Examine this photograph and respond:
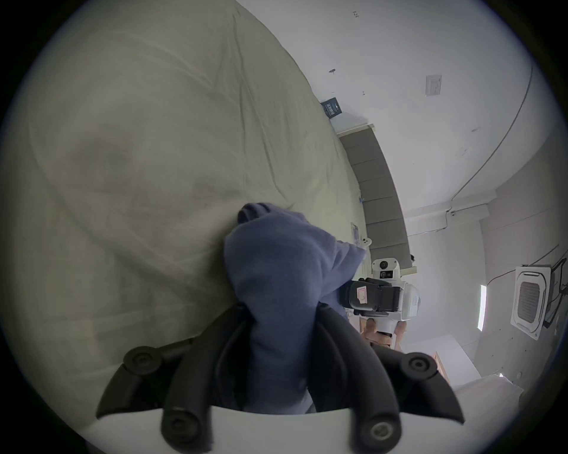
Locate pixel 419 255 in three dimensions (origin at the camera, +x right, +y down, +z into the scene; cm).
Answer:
(427.8, 88.4, 413.9)

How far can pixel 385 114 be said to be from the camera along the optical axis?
3.360 feet

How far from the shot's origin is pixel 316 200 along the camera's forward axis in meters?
0.286

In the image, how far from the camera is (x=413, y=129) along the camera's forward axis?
43.96 inches

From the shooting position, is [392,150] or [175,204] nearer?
[175,204]

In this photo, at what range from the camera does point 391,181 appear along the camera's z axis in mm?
980

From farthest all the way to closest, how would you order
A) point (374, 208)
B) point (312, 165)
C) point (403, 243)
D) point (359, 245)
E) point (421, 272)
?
point (421, 272), point (374, 208), point (403, 243), point (359, 245), point (312, 165)

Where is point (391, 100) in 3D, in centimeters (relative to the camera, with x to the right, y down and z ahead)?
(81.8, -97.5, 86.6)

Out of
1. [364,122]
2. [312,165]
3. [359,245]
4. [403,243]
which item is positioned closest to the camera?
[312,165]

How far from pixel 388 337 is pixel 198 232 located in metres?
0.307

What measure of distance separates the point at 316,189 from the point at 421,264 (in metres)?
5.780

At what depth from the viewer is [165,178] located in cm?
6.8

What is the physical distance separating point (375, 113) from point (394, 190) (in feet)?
2.254

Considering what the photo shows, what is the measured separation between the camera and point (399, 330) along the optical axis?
204mm

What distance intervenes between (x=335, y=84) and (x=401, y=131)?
867 millimetres

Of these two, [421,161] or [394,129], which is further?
[421,161]

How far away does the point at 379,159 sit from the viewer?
1.040 m

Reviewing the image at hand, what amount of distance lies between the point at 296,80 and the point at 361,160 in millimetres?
872

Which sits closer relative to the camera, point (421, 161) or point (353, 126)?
point (353, 126)

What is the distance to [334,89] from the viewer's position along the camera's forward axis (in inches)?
33.45

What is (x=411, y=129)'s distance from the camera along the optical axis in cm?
113.3

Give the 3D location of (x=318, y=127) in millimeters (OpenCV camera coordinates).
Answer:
(112, -323, 476)

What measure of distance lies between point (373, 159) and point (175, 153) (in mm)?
1305
